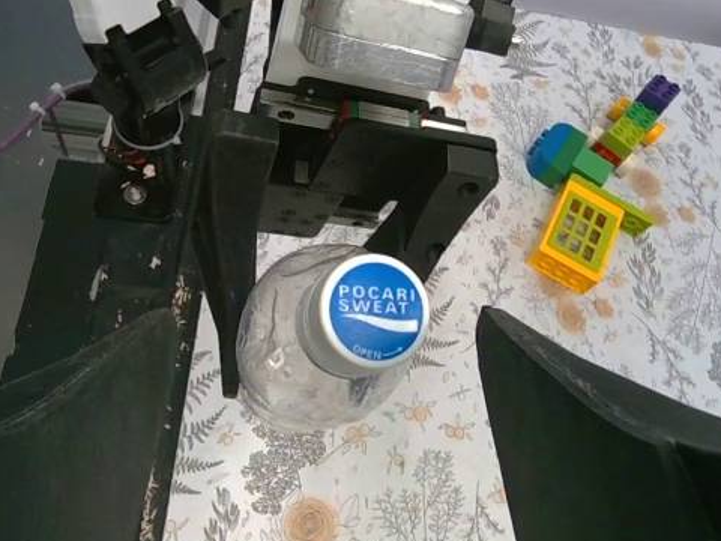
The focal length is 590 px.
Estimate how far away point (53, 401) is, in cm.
8.6
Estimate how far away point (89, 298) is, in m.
0.499
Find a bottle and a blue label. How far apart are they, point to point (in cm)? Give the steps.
Bottle: pixel (334, 328), depth ≈ 14.3 cm
Blue label: pixel (377, 307), depth ≈ 14.6 cm
Offset across the image ≈ 1.2 cm
Depth offset = 14.6 - 14.3 = 0.3 cm
Straight-line distance = √(offset across the image² + depth offset²) = √(1.2² + 0.3²) = 1.2 cm
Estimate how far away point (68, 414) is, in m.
0.088
